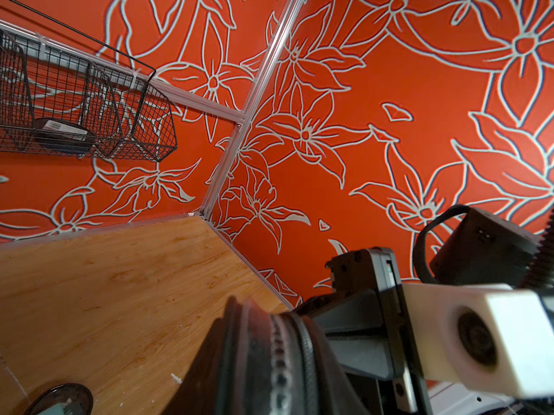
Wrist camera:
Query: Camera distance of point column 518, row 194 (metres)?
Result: Approx. 0.538 metres
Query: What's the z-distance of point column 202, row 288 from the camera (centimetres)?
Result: Approx. 64.1 centimetres
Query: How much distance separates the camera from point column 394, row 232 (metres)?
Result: Approx. 0.669 metres
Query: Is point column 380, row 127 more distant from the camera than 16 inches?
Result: Yep
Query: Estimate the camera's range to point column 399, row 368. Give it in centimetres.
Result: Approx. 13.9 centimetres
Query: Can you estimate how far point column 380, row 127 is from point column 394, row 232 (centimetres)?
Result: Approx. 28.0 centimetres
